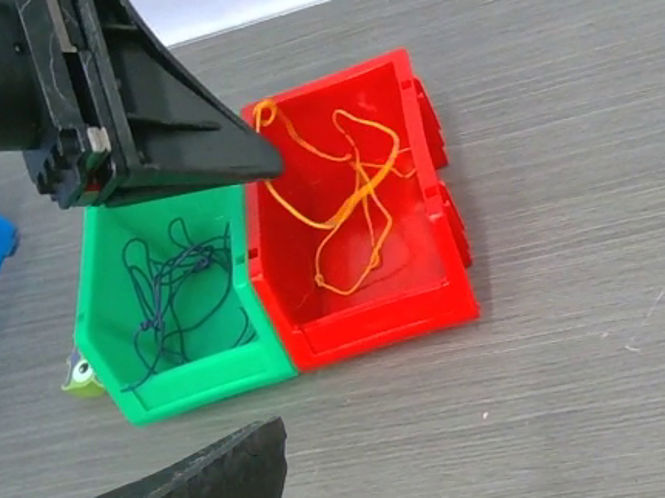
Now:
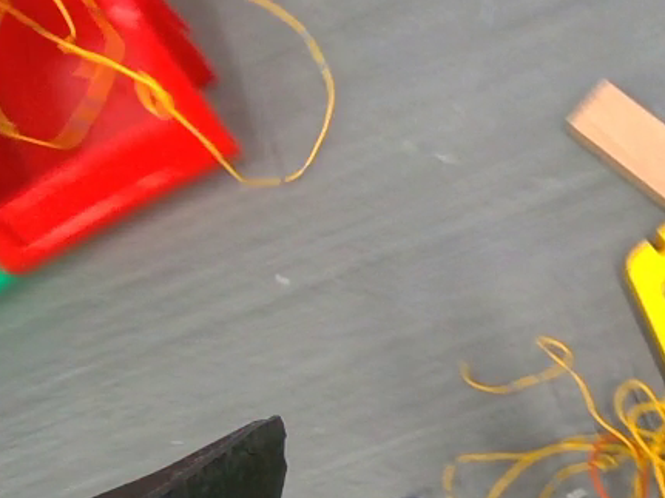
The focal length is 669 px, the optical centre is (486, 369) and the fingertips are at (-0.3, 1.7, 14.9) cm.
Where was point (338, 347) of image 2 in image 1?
[517, 476]
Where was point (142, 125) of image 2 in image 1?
[421, 285]
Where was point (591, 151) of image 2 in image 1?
out of view
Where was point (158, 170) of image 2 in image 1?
[420, 317]
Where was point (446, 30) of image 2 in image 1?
[651, 257]
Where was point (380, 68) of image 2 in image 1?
[594, 276]
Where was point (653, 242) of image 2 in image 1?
out of view
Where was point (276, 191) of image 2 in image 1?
[496, 349]
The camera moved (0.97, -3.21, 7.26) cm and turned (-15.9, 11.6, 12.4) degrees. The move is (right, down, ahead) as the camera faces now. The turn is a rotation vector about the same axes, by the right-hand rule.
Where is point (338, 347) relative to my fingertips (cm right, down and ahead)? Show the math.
Match in image 1: (517, 476)
Lens distortion: small
Corrected for the turn = (517, 476) rotated by (15.9, -11.6, -12.4) degrees = (383, 296)
Shift in y = 296 - 347 = -51 px
Pixels from centre = 296 - 369 = -73 px
Depth = (focal length · move down - pixels from centre · move ahead) / shift = (669 · (-3.21) - (-73) · 7.26) / (-51) = (-2147.49 - (-529.98)) / (-51) = -1617.51 / (-51) = 31.7 cm
Right of the camera = (x - centre x) · depth / focal length = (338 - 486) · 31.7 / 669 = -7.0 cm
Down from the camera = (y - centre y) · depth / focal length = (347 - 369) · 31.7 / 669 = -1.0 cm
From the fingertips = (right, down, depth) - fingertips = (-7.0, -1.0, 31.7) - (-0.3, 1.7, 14.9) = (-6.7, -2.7, 16.8) cm
Between the fingers? no
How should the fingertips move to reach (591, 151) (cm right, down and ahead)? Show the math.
Match in image 1: out of view, so can't triangulate
Estimated depth ≈ 29.9 cm
Right of the camera = (x - centre x) · depth / focal length = (591 - 486) · 29.9 / 669 = 4.7 cm
Down from the camera = (y - centre y) · depth / focal length = (151 - 369) · 29.9 / 669 = -9.7 cm
From the fingertips = (right, down, depth) - fingertips = (4.7, -9.7, 29.9) - (-0.3, 1.7, 14.9) = (5.0, -11.4, 15.0) cm
Between the fingers? no
